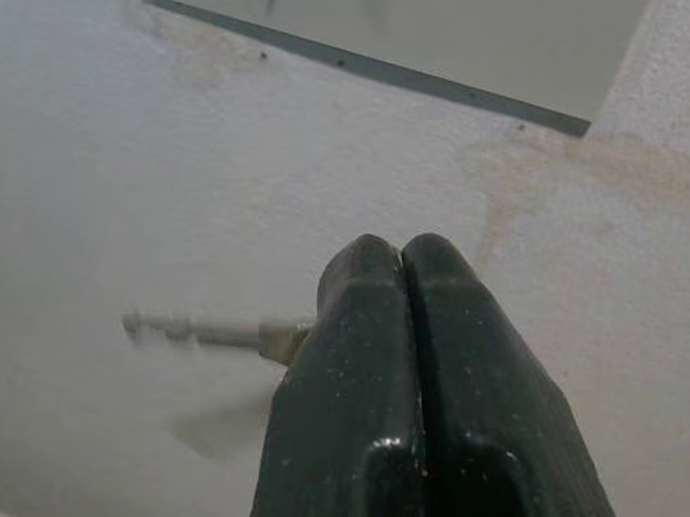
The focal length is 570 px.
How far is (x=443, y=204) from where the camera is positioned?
363mm

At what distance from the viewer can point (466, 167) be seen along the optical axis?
346 mm

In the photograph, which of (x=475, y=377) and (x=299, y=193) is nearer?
(x=475, y=377)

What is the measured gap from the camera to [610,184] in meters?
0.321

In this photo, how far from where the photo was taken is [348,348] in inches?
2.59

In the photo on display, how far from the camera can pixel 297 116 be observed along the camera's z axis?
0.372 meters

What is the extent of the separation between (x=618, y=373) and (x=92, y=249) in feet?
1.435

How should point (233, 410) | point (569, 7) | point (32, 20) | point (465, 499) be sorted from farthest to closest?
point (233, 410), point (32, 20), point (569, 7), point (465, 499)

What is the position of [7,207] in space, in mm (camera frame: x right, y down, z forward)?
(-317, -48, 523)

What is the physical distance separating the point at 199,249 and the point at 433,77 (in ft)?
0.778

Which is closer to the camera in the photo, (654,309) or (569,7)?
(569,7)

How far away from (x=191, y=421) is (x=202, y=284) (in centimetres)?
16.5

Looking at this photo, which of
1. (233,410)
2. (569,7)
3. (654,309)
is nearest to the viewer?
(569,7)

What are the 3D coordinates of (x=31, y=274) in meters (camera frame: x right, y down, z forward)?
(-0.309, 0.015, 0.553)

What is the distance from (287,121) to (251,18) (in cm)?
6.9

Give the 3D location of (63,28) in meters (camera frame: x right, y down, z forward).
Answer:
(-0.211, -0.172, 0.410)

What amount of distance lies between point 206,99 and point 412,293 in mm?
351

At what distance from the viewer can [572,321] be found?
1.212 feet

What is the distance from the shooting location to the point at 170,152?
0.425 m

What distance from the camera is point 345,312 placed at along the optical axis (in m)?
0.071

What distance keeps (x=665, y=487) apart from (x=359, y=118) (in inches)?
13.22

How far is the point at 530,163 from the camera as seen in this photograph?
331mm
